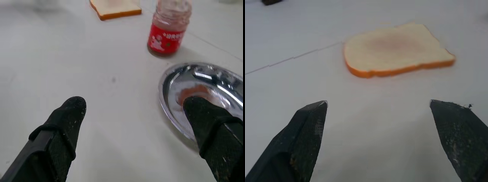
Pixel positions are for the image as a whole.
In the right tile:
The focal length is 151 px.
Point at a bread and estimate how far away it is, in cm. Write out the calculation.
Position in the image: (393, 51)
Edges: (344, 58), (439, 43)
Size in pixels = sqrt((439 - 344)^2 + (58 - 43)^2) = 96 px
Actual size ≈ 13.9 cm
Depth = focal length * actual size / size in pixels = 151 * 13.9 / 96 = 21.9 cm
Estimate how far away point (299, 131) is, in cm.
6.3
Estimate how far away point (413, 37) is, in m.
0.230
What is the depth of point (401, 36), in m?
0.233
